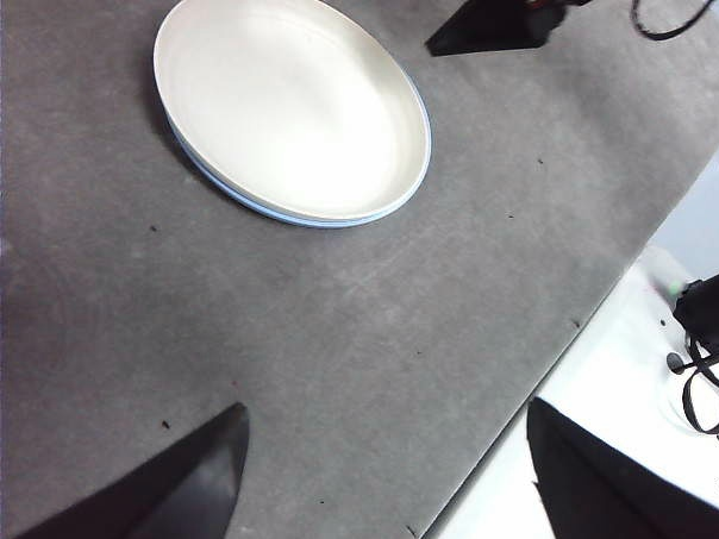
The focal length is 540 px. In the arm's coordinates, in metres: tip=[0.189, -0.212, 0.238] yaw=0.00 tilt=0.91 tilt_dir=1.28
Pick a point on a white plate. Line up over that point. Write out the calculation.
White plate: at (281, 94)
Going straight down, the gripper lands at: (259, 515)
Gap right in the image ≈ -0.020 m (measured in the arm's xy plane; from this camera angle, the point appears right of the landing spot)
Gap up in the image ≈ 0.299 m
Image right, in the arm's axes = (cos(yaw), sin(yaw)) = (cos(0.00), sin(0.00)) = (1.000, 0.000)
Image up, in the arm's axes = (-sin(yaw), cos(yaw)) = (0.000, 1.000)
Move = gap right * image right + gap up * image up = -0.020 * (1.000, 0.000) + 0.299 * (0.000, 1.000) = (-0.020, 0.299) m
New position = tip + move = (0.189, -0.212) + (-0.020, 0.299) = (0.169, 0.087) m
Distance to move = sqrt((-0.020)^2 + 0.299^2) = 0.300 m
Lined up before the move (within 0.02 m)? 0.300 >= 0.02, so no
